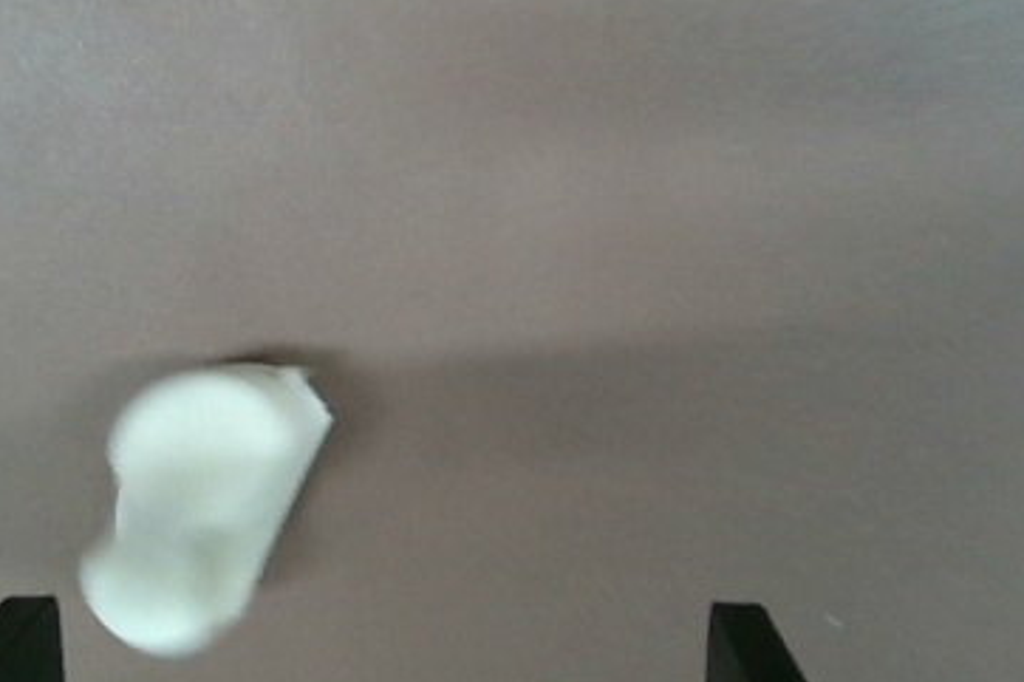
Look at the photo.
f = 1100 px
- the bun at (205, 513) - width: 5 cm
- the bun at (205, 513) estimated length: 7 cm
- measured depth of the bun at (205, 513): 26 cm
